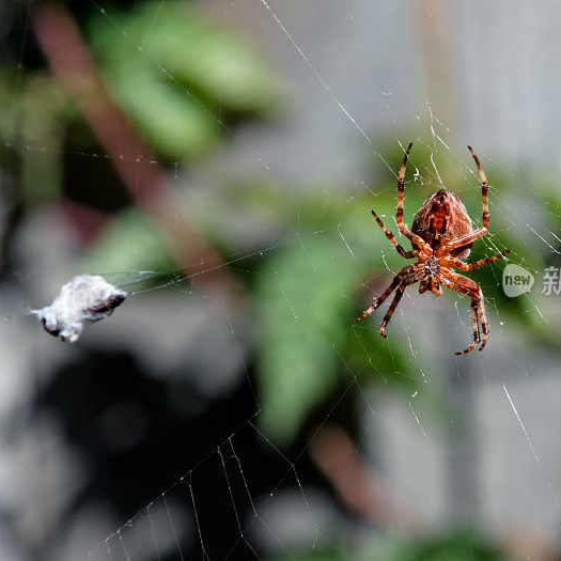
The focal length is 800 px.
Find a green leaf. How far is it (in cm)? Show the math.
Location: (301, 329)
Edge pixels: (280, 442), (318, 235)
Span in the image = sqrt((318 - 280)^2 + (442 - 235)^2) = 210 px
Real span: about 5.0 cm
Distance = focal length * real span / span in the image = 800 * 5.0 / 210 = 19.0 cm
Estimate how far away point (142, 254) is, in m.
0.214
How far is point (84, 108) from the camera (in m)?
0.220
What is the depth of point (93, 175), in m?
0.255
